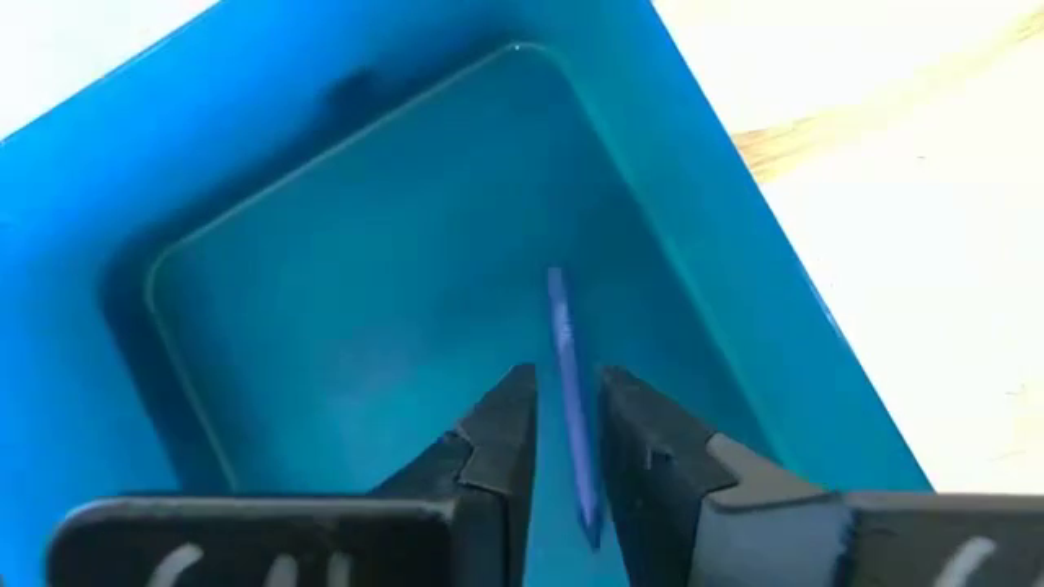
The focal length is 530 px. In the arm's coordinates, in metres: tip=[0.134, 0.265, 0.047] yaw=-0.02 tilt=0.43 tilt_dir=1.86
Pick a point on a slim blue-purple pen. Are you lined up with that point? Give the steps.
Slim blue-purple pen: at (568, 367)
Spot straight below the gripper: (584, 369)
Offset right in the image: about -0.005 m
Offset up in the image: about 0.000 m
Image right, in the arm's axes = (cos(yaw), sin(yaw)) = (cos(-0.02), sin(-0.02)) = (1.000, -0.020)
Image up, in the arm's axes = (-sin(yaw), cos(yaw)) = (0.020, 1.000)
Move = offset right * image right + offset up * image up = -0.005 * (1.000, -0.020) + 0.000 * (0.020, 1.000) = (-0.005, 0.000) m
Goal = tip + move = (0.134, 0.265) + (-0.005, 0.000) = (0.129, 0.265) m
Length of the move = sqrt((-0.005)^2 + 0.000^2) = 0.005 m
Lined up (within 0.02 m)? 0.005 < 0.02, so yes
